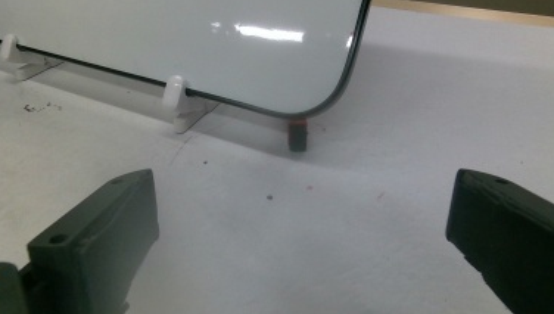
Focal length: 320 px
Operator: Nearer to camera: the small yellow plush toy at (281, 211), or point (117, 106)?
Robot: No small yellow plush toy in view, so I can't say.
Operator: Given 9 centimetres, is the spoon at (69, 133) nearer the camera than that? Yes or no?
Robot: I can't find the spoon in this picture.
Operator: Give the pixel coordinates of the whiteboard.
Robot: (181, 28)
